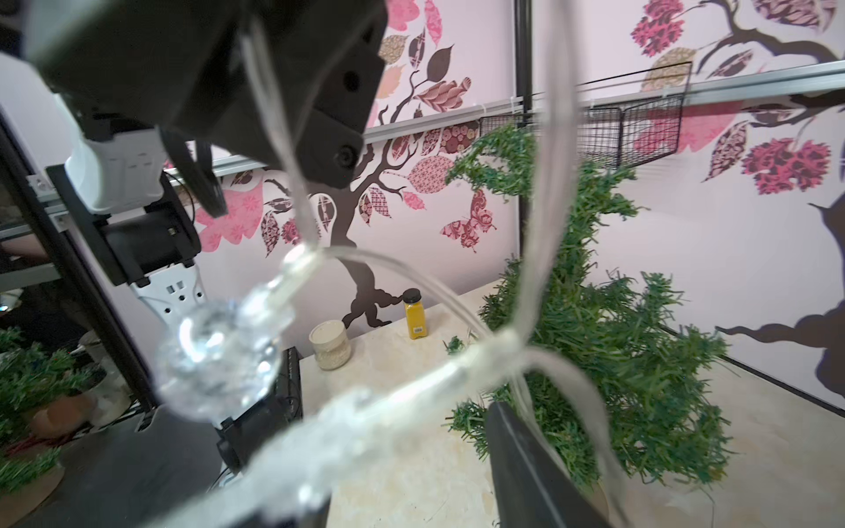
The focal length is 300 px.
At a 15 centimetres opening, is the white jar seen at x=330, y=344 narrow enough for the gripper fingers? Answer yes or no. yes
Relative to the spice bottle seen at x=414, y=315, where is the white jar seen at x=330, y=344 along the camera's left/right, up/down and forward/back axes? 18.1 centimetres to the left, then 5.1 centimetres down, then 4.5 centimetres back
